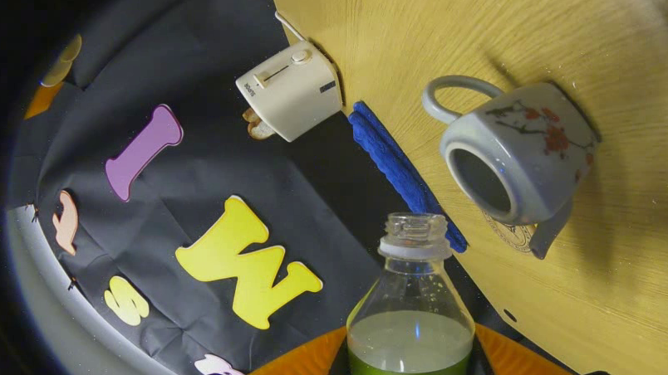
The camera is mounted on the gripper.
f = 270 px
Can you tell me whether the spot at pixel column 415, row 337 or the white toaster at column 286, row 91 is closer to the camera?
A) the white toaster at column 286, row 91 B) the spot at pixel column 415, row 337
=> B
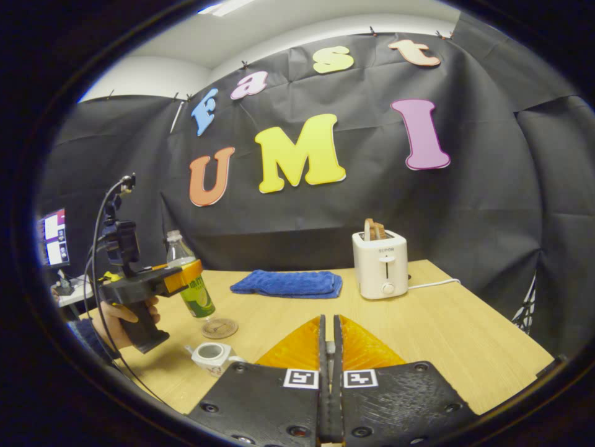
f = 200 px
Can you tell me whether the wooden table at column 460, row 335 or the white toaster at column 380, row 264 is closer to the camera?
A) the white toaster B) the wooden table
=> B
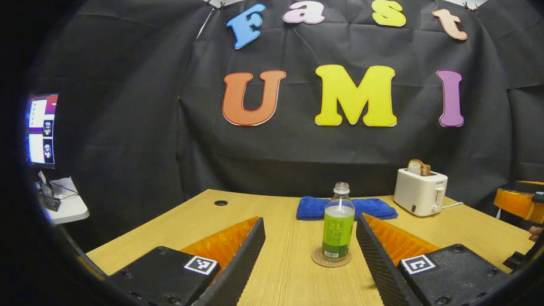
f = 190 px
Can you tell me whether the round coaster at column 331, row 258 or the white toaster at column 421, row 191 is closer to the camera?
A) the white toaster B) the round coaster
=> B
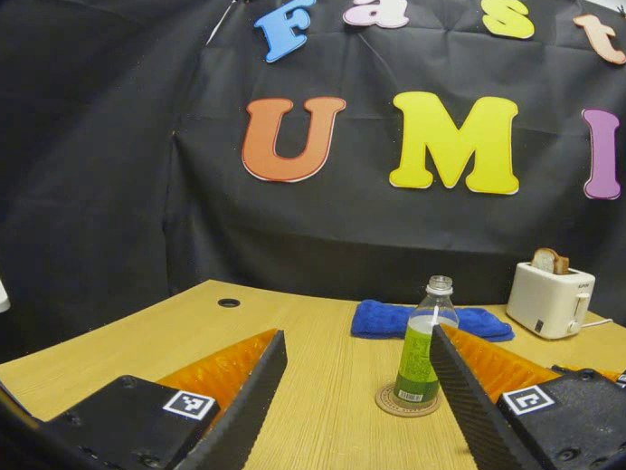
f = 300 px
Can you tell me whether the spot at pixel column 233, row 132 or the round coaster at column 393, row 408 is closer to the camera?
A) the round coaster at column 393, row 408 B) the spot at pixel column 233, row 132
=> A
